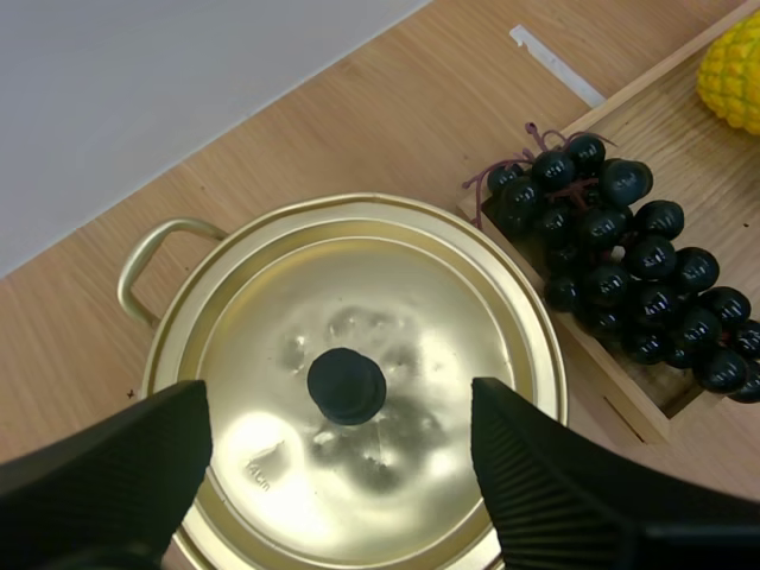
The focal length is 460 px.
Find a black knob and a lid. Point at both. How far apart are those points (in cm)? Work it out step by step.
Black knob: pixel (347, 386), depth ≈ 16.0 cm
Lid: pixel (393, 308), depth ≈ 19.4 cm
Offset in the image plane ≈ 3.0 cm
Depth offset = 19.4 − 16.0 = 3.4 cm
Total distance = √(offset in the image plane² + depth offset²) = √(3.0² + 3.4²) = 4.5 cm
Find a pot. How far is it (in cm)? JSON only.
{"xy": [150, 257], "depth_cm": 19.4}
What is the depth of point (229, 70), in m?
0.28
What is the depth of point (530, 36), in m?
0.32
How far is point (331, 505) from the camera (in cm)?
17.4
